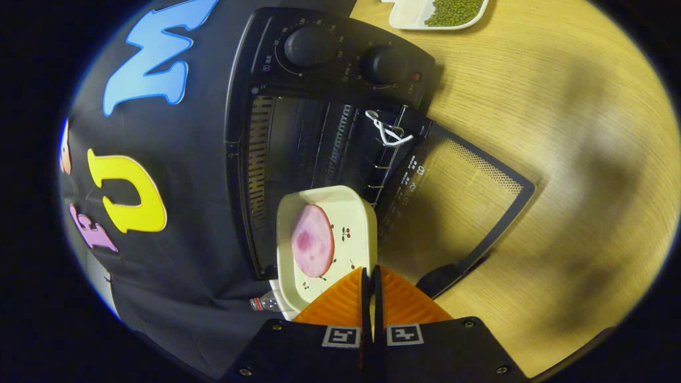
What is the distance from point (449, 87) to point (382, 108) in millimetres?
73

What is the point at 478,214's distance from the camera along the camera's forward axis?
13.6 cm

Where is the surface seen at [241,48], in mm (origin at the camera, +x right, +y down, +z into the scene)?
(-67, -98, 90)

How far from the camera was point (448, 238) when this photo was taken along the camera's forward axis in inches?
6.41

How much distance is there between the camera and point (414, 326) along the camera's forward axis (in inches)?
2.47

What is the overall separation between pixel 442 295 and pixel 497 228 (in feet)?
0.398

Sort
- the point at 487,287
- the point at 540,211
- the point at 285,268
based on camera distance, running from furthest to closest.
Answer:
the point at 285,268 → the point at 487,287 → the point at 540,211

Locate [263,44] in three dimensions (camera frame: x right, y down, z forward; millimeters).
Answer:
(-53, -102, 93)

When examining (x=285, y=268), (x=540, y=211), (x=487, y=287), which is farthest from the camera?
(x=285, y=268)

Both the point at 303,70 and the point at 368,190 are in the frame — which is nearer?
the point at 303,70

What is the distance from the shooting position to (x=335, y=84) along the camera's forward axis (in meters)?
0.132

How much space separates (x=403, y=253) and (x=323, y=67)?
0.214 meters

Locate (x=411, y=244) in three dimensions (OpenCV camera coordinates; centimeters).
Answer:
(7.2, 6.4, 20.3)

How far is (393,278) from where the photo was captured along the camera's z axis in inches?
4.61

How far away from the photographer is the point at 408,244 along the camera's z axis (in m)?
0.206

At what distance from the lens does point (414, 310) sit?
81 millimetres

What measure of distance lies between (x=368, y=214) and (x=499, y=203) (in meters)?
0.097

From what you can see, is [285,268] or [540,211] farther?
[285,268]

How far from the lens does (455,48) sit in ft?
0.443

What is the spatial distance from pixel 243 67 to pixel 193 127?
1.316ft

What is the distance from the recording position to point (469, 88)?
0.136m

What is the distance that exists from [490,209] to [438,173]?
0.059 m

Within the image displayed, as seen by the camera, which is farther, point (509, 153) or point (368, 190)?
point (368, 190)
